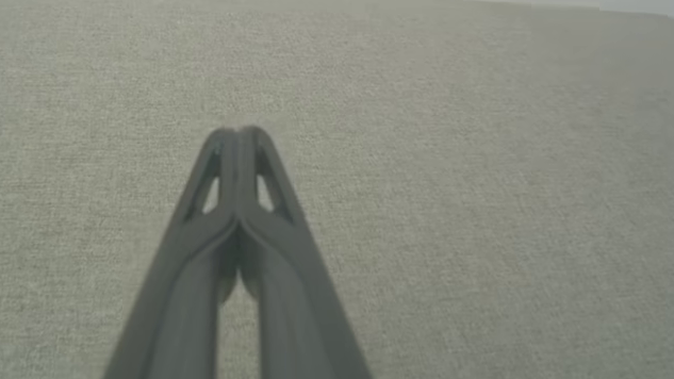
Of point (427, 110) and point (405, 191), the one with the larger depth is point (427, 110).
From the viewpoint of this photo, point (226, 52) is 0.349 m away.
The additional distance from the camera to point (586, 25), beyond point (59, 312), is 0.338 m.
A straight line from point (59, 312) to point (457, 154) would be 0.221 m long.
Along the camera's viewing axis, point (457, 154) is 0.313 m out.
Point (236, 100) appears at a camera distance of 0.308 m.
